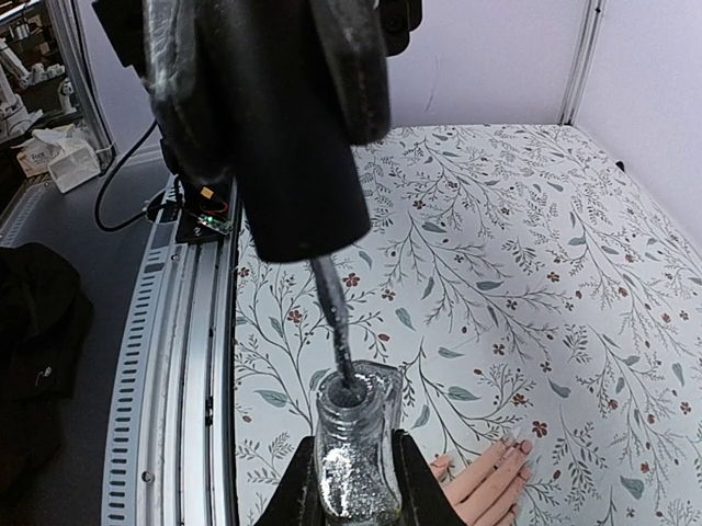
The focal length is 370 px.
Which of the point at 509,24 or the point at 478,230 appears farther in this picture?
the point at 509,24

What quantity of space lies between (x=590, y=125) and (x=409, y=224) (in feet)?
1.86

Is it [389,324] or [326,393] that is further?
[389,324]

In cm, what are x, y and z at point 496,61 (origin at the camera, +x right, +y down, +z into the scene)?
(29.3, -40.4, 64.7)

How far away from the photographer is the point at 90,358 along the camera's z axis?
0.34 metres

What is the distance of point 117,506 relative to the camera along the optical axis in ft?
0.79

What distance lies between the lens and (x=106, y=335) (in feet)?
1.21

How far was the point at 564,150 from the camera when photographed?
2.061 feet

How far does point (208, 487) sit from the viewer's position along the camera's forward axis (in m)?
0.27

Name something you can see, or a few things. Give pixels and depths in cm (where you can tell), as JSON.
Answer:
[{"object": "cap", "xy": [297, 164], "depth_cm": 4.0}, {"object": "aluminium rail", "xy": [181, 363], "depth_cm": 34.8}, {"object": "brush stem", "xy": [335, 318]}]

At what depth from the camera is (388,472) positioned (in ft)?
0.24

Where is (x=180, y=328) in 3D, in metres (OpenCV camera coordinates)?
(-0.189, 0.075, 0.377)

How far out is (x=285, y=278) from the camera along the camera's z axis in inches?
16.73

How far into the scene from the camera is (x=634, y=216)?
49.5 centimetres

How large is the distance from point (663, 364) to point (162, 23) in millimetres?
501

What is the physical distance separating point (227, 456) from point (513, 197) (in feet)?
1.65

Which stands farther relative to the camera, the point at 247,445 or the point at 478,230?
the point at 478,230

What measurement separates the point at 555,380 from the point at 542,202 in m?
0.30
